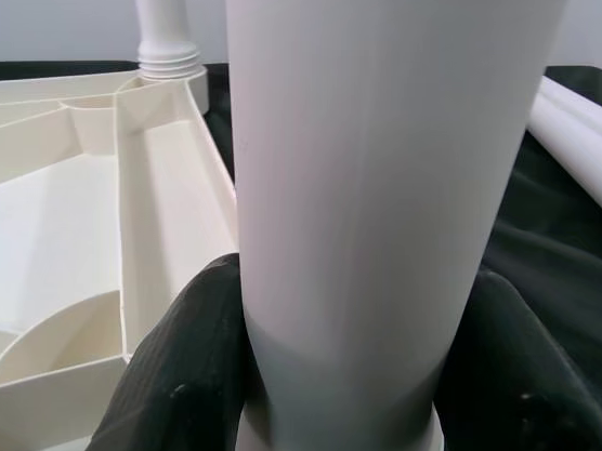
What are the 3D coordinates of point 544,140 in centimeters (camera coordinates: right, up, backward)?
(18.0, 6.3, -32.4)

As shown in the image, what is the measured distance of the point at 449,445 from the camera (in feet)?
0.228

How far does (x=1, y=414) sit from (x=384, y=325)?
118 millimetres

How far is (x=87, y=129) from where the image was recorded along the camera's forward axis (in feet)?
0.899

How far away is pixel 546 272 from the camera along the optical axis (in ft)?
0.724

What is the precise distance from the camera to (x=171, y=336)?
0.203ft

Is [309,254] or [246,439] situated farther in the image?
[246,439]

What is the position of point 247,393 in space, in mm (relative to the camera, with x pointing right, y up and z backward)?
(-9, -27, -72)

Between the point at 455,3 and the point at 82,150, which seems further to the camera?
the point at 82,150

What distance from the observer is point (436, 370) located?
0.215ft

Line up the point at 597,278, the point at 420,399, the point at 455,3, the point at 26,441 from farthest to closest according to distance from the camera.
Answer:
the point at 597,278
the point at 26,441
the point at 420,399
the point at 455,3

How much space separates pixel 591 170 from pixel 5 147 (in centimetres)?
34.9

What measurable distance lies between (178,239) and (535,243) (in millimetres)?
188

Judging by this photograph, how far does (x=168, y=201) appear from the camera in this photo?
8.77 inches

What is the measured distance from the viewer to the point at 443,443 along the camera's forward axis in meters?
0.080

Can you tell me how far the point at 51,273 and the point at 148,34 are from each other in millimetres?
169

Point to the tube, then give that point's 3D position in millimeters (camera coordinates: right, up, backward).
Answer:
[377,188], at (9, 4, -50)

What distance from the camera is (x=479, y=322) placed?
0.065 m
